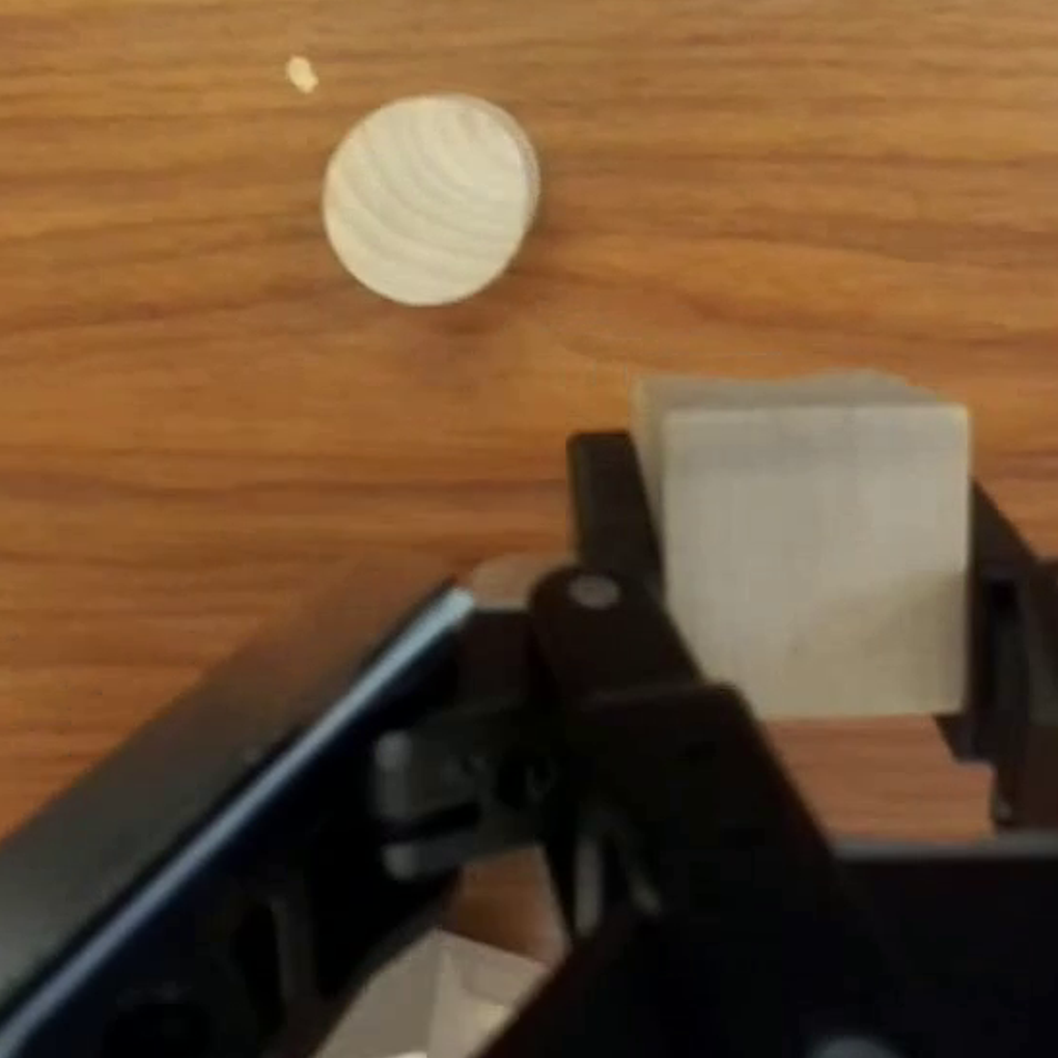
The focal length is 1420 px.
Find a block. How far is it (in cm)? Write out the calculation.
Pixel: (817, 556)
Edge pixels: (661, 550), (968, 544)
Size in pixels = sqrt((968 - 661)^2 + (550 - 544)^2) = 307 px
Actual size: about 3.1 cm
Depth = focal length * actual size / size in pixels = 1420 * 3.1 / 307 = 14.3 cm
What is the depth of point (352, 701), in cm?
11.0
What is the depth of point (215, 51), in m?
0.235
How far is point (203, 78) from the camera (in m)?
0.236
